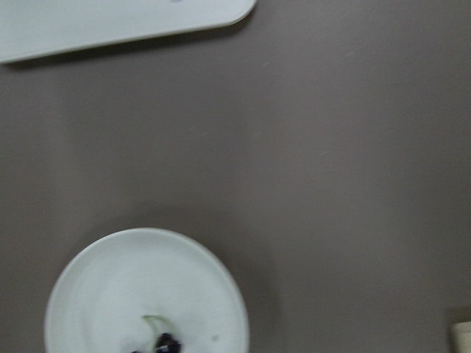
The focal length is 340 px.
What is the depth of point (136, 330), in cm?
34.3
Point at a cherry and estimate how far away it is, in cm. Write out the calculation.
Pixel: (165, 342)
Opposite edges: (156, 342), (179, 342)
Apparent span = 179 - 156 = 23 px
Physical span: about 2.2 cm
Depth = focal length * physical span / apparent span = 340 * 2.2 / 23 = 32.5 cm
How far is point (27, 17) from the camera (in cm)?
36.3
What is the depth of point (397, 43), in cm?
31.7
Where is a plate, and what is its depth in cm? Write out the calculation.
Pixel: (96, 287)
Opposite edges: (52, 290), (238, 290)
Apparent span = 238 - 52 = 186 px
Physical span: about 18.0 cm
Depth = focal length * physical span / apparent span = 340 * 18.0 / 186 = 32.9 cm
